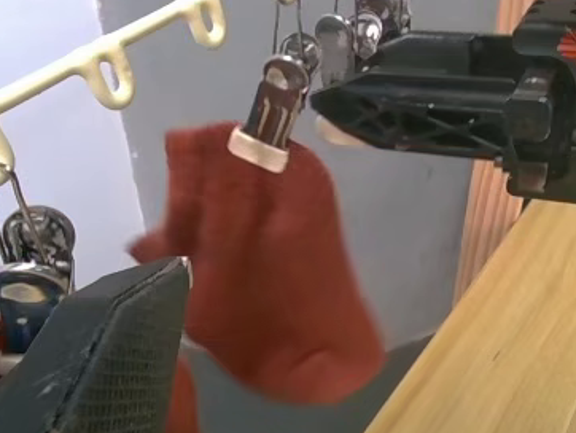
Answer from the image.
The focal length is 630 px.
**Question:** Range to the spot at pixel (x=403, y=425)?
a. 0.140 m b. 0.223 m c. 0.355 m d. 0.565 m
**Answer:** c. 0.355 m

**Question:** Quick one: the spot at pixel (x=102, y=2) nearer the lens than the spot at pixel (x=338, y=327)?
a. Yes b. No
**Answer:** b. No

**Question:** From the camera's point of view, is the spot at pixel (x=465, y=309) or the spot at pixel (x=486, y=416) farther away?
a. the spot at pixel (x=465, y=309) b. the spot at pixel (x=486, y=416)
**Answer:** a. the spot at pixel (x=465, y=309)

**Question:** How far does the camera sit from the spot at pixel (x=487, y=212)?
a. 2.269 m b. 0.520 m c. 4.737 m d. 1.087 m
**Answer:** b. 0.520 m

**Question:** The spot at pixel (x=486, y=416) and the spot at pixel (x=465, y=309): distance?
a. 0.186 m b. 0.128 m c. 0.060 m d. 0.088 m
**Answer:** d. 0.088 m

**Question:** Now find how far the spot at pixel (x=102, y=2) is from the spot at pixel (x=179, y=266).
a. 0.604 m b. 0.273 m c. 0.899 m d. 0.406 m
**Answer:** c. 0.899 m

